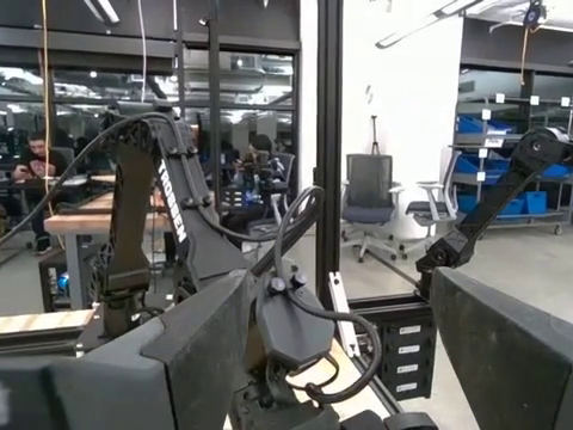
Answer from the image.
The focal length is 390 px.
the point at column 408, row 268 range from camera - 141.7in.
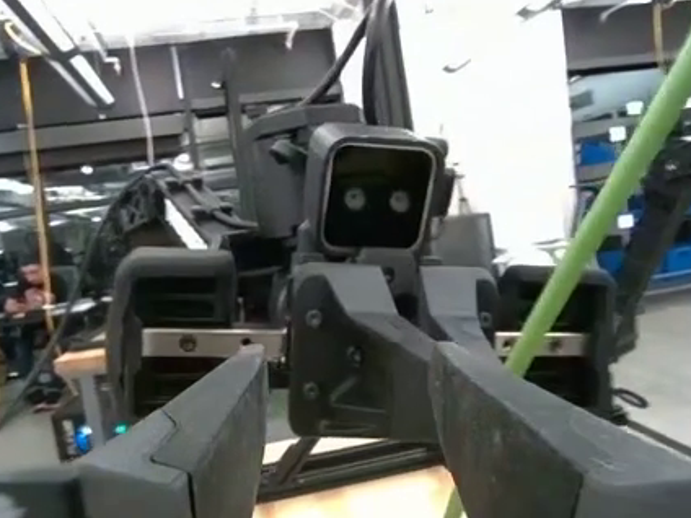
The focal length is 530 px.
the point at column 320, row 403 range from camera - 6.7in.
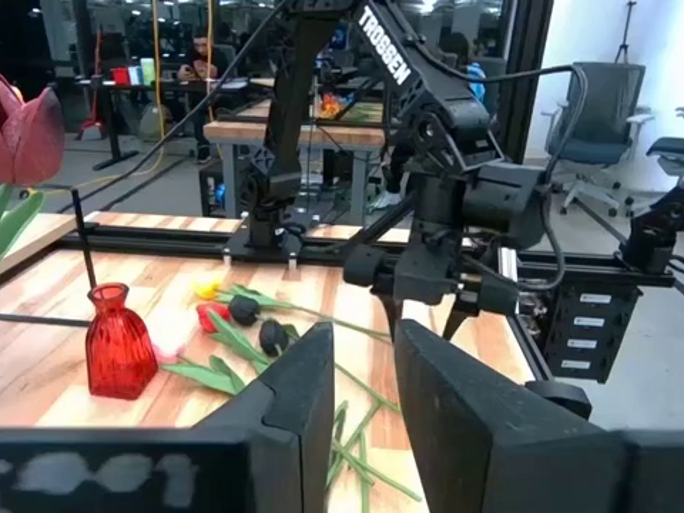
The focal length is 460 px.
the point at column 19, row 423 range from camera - 16.5in.
